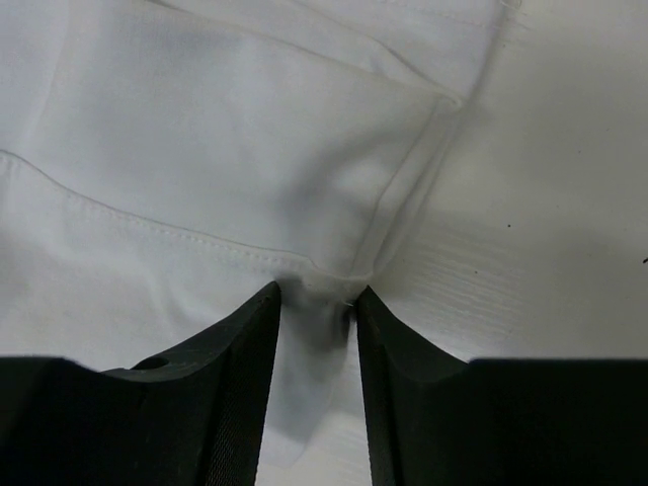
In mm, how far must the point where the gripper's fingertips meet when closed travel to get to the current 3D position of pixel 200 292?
44

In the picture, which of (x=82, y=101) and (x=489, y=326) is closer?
(x=82, y=101)

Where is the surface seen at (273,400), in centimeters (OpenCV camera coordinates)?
(-2.4, 6.5, 16.0)

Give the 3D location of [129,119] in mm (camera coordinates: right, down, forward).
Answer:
(-66, -39, 127)

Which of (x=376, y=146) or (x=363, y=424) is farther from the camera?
(x=363, y=424)

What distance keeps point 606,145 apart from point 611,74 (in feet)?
0.071

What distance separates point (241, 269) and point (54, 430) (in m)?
0.111

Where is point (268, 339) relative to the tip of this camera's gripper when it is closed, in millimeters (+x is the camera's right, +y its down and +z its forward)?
(-14, 11, -29)

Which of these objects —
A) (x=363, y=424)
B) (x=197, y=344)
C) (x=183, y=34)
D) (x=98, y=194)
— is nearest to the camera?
(x=197, y=344)

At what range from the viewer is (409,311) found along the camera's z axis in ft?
0.494

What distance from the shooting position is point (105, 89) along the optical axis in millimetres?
124

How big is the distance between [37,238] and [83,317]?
3.5 cm

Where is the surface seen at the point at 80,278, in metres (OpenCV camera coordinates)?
(-0.099, 0.015, 0.154)

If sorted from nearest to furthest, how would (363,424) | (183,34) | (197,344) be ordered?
(197,344)
(183,34)
(363,424)

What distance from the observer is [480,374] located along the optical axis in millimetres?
34

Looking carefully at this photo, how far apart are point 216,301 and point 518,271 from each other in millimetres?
112

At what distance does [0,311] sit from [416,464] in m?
0.181

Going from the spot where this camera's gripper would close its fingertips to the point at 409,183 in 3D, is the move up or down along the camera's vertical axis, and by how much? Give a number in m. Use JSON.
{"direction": "up", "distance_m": 0.038}

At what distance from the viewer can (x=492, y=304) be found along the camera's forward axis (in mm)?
148

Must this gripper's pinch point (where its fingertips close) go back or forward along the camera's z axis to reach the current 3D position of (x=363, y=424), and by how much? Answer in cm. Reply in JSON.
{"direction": "forward", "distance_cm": 1.9}

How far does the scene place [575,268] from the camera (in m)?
0.142

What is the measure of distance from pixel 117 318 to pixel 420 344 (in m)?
0.127

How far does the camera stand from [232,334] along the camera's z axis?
0.093m

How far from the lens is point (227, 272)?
14.6 cm

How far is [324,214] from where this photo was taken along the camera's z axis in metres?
0.135

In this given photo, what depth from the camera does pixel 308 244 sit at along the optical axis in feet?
0.456

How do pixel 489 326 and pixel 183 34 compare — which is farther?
pixel 489 326
